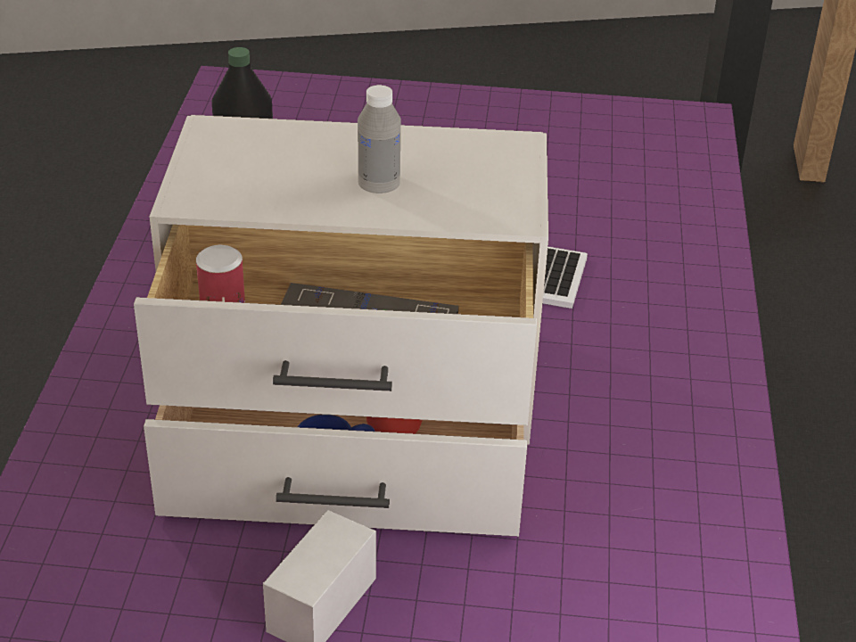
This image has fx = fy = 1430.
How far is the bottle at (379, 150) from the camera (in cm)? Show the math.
True size ≈ 13.1 cm
Endpoints: (379, 86), (379, 193)
Size in pixels = 193 − 86 = 107 px
Distance from the camera = focal length × true size / size in pixels = 1430 × 13.1 / 107 = 175.1 cm
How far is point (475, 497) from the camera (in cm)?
168.1
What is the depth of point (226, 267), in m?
1.64
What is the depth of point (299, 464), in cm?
166.4
